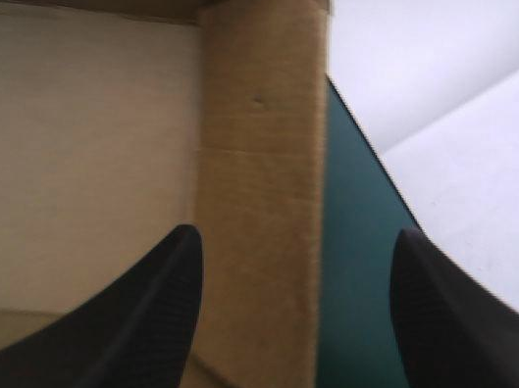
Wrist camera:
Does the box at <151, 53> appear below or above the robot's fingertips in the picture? above
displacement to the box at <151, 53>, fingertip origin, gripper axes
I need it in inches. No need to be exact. 3 to the left, 1 up and 7 forward
